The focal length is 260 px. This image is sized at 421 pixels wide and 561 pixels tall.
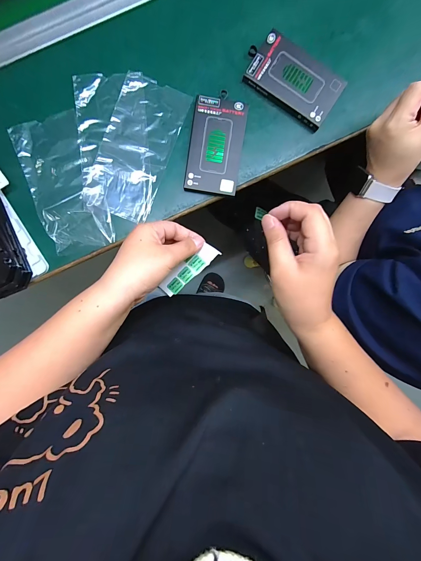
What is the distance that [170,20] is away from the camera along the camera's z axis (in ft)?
1.28

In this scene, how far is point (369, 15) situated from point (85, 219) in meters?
0.53

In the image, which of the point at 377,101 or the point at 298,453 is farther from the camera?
the point at 377,101

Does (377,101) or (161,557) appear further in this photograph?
(377,101)

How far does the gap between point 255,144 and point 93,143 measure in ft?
0.79

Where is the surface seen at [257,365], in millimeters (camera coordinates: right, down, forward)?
(41, 75, 232)

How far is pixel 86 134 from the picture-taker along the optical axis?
0.39m

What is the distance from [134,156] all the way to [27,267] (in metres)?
0.23

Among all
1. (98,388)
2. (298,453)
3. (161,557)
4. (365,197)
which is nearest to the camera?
(161,557)

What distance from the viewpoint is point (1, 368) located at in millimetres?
233

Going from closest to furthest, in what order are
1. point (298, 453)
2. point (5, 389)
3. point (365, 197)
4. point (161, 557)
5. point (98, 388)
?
point (161, 557)
point (298, 453)
point (98, 388)
point (5, 389)
point (365, 197)

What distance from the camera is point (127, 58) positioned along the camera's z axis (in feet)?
1.26

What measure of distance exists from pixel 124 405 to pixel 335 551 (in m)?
0.13

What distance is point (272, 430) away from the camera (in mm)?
162

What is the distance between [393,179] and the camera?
0.35 m

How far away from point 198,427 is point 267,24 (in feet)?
1.73

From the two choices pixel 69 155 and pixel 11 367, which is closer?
pixel 11 367

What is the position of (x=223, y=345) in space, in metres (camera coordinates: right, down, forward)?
(0.013, 0.066, 0.267)

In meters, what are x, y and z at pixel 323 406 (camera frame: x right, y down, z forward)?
(0.082, 0.092, 0.190)

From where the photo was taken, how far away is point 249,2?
0.39 m

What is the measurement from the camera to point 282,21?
0.39 m

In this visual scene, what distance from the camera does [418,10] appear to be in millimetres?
394

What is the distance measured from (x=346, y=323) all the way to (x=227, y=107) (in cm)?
34.7
